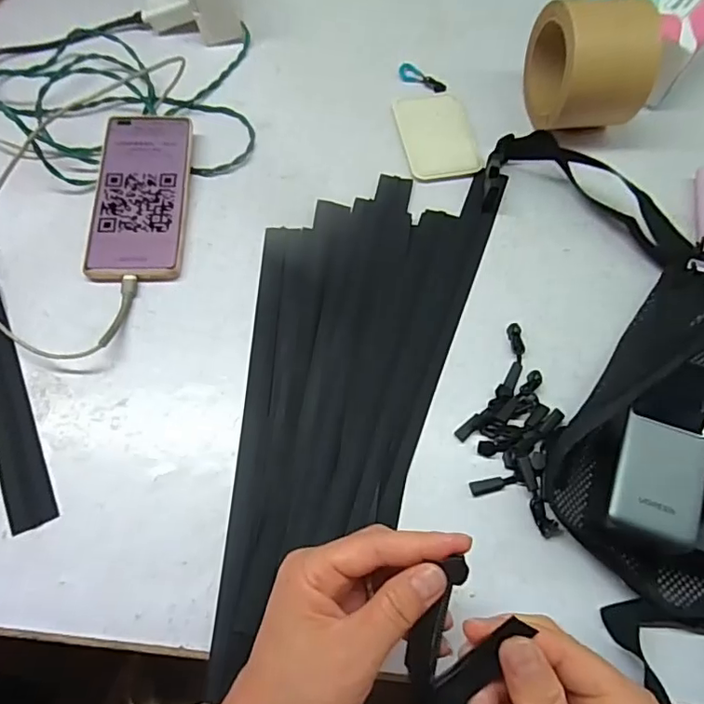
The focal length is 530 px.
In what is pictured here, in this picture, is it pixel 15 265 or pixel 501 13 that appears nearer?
pixel 15 265

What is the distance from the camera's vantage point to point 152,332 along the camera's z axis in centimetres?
42.5

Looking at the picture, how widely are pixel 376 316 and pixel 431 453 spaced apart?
0.378 ft

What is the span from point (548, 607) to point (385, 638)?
0.528 ft

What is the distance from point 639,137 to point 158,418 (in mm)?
516

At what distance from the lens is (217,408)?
39.9cm

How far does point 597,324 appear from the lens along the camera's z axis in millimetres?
436

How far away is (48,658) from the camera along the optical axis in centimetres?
57.5

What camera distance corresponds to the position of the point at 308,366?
0.41m

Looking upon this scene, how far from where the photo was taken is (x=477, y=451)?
1.278 feet

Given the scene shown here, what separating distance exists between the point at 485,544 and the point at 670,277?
26.5 cm

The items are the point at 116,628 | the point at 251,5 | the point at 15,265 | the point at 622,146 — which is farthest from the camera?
the point at 251,5

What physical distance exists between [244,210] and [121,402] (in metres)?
0.20

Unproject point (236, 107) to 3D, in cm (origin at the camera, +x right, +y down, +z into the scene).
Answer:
(-11.4, -24.0, 52.6)

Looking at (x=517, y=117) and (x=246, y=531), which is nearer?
(x=246, y=531)

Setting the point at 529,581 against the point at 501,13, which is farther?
the point at 501,13

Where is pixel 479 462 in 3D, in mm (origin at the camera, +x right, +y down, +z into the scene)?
(92, 80, 387)

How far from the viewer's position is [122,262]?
17.16 inches

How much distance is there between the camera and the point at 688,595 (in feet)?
1.14

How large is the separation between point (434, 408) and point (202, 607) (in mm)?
209

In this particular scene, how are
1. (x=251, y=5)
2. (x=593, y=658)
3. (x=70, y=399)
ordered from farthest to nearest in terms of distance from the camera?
(x=251, y=5), (x=70, y=399), (x=593, y=658)

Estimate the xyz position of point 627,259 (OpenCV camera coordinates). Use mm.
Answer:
(236, -79, 458)

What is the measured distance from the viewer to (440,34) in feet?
1.88
